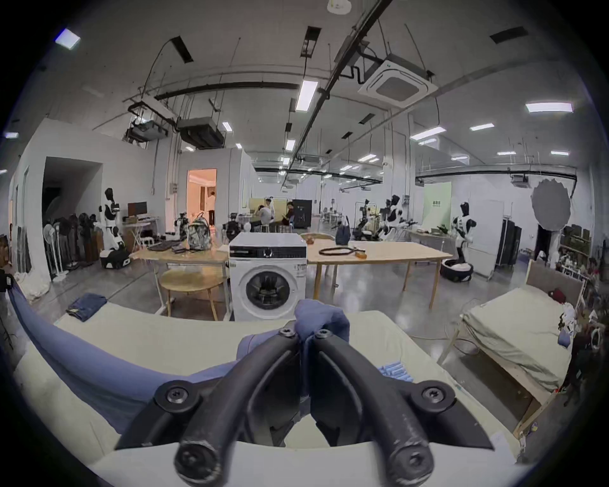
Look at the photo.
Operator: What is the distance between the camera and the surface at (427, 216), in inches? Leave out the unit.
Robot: 165.2
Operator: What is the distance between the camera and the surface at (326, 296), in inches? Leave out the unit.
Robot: 93.4
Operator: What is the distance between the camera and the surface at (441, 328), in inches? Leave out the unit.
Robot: 60.1
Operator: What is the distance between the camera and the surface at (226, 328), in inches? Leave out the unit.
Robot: 29.8
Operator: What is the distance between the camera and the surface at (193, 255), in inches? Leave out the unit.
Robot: 51.8
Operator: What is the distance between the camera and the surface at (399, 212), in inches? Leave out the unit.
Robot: 147.2
